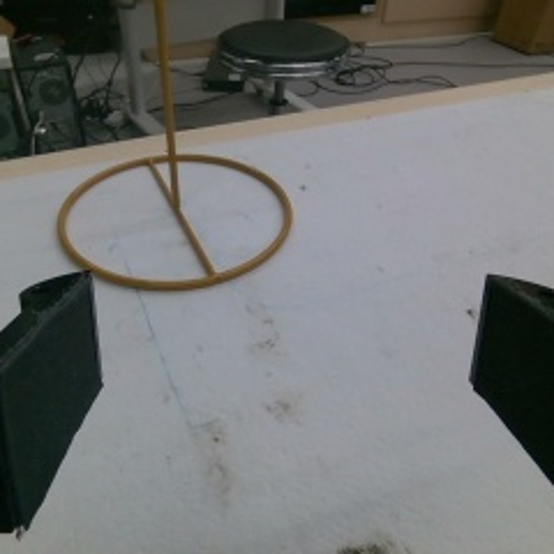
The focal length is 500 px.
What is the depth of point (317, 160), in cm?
41.5
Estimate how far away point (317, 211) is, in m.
0.36
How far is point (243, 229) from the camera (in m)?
0.34
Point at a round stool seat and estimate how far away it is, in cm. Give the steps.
Position in the image: (275, 49)
Endpoints: (218, 49), (347, 49)
Span in the image = 347 − 218 = 129 px
True span ≈ 29.8 cm
Depth = focal length × true span / span in the image = 500 × 29.8 / 129 = 115.5 cm
